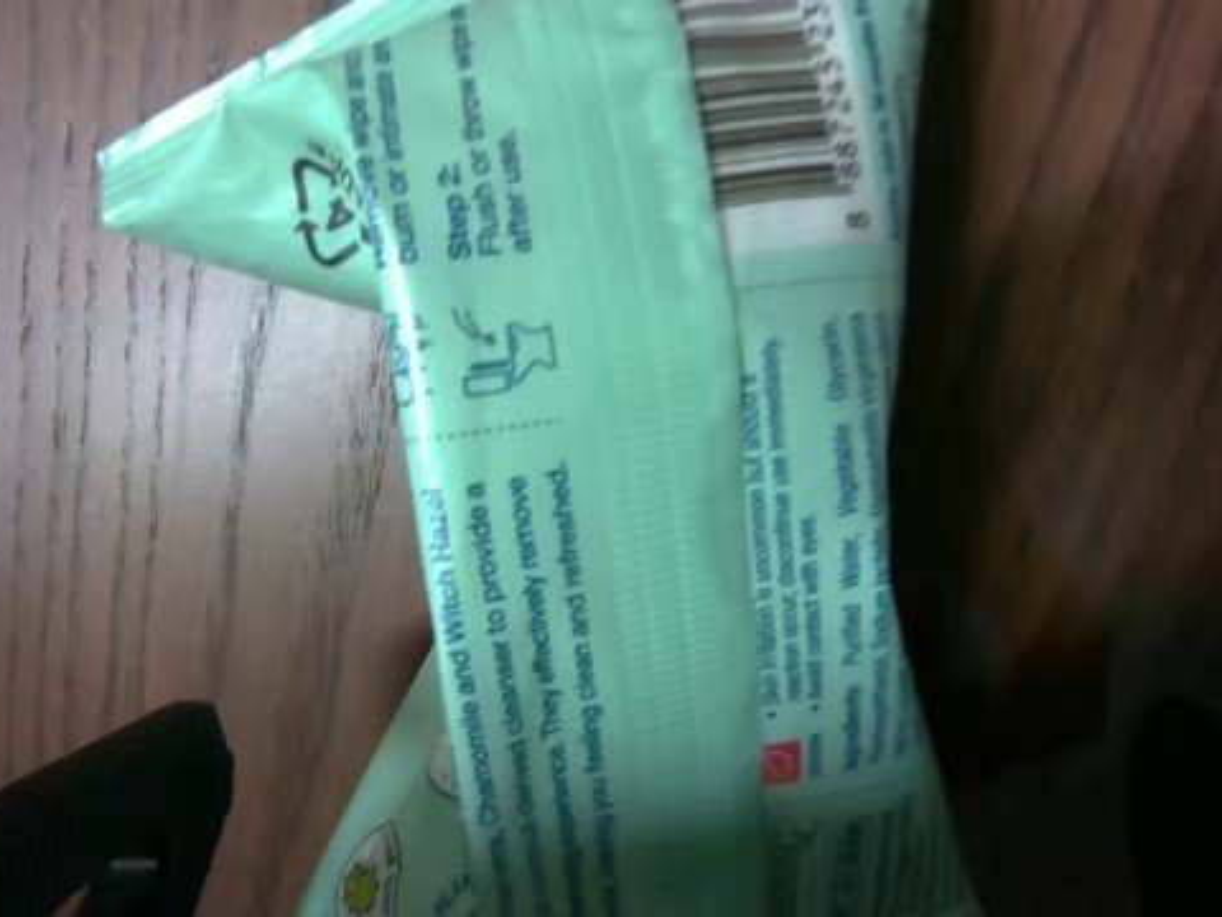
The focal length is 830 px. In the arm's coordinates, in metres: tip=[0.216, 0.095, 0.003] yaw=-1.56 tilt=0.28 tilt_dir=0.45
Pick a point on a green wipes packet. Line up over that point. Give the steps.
Green wipes packet: at (614, 459)
Spot straight below the gripper: (611, 753)
Offset right in the picture ≈ 0.003 m
Offset up in the picture ≈ 0.039 m
Picture right, in the arm's axes = (cos(yaw), sin(yaw)) = (cos(-1.56), sin(-1.56)) = (0.011, -1.000)
Picture up, in the arm's axes = (-sin(yaw), cos(yaw)) = (1.000, 0.011)
Move = offset right * picture right + offset up * picture up = 0.003 * (0.011, -1.000) + 0.039 * (1.000, 0.011) = (0.039, -0.003) m
Target = tip + move = (0.216, 0.095) + (0.039, -0.003) = (0.255, 0.092) m
Length of the move = sqrt(0.039^2 + (-0.003)^2) = 0.039 m
Already lined up (within 0.02 m)? 0.039 >= 0.02, so no
